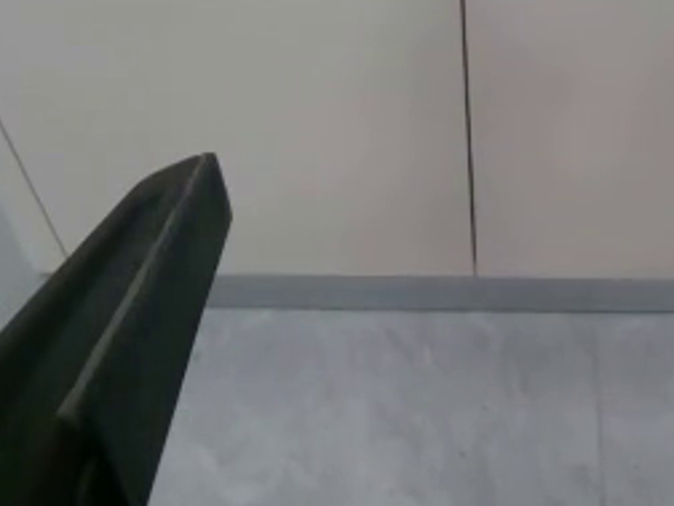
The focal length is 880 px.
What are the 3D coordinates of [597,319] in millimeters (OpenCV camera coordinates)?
(293, 76, 955)

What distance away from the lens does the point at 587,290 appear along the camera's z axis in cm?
94.6

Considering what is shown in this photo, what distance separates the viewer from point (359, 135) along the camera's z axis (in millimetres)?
772

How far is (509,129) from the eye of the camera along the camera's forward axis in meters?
0.74

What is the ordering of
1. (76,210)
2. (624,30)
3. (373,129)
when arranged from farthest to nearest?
1. (76,210)
2. (373,129)
3. (624,30)

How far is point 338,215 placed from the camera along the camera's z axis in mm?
848

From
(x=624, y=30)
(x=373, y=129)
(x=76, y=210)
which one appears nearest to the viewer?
(x=624, y=30)

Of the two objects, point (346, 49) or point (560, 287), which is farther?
point (560, 287)

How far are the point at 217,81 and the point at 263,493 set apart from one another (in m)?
0.40

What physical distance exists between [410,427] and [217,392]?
21.3cm

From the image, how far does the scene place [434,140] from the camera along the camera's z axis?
0.76 meters

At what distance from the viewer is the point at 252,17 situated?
702 millimetres

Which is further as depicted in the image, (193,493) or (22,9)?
(193,493)

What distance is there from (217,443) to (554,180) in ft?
1.43

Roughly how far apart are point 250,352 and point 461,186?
339 millimetres

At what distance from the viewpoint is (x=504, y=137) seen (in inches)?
29.52

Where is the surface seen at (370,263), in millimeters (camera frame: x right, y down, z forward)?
(36, 11, 891)

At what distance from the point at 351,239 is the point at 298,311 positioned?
0.621 ft

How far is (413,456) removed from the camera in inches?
34.81

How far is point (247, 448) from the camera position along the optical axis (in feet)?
3.02

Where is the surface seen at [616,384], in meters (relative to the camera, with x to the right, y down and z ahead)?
(0.297, 0.141, 0.901)

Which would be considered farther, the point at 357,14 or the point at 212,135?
the point at 212,135

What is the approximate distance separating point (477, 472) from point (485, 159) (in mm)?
314
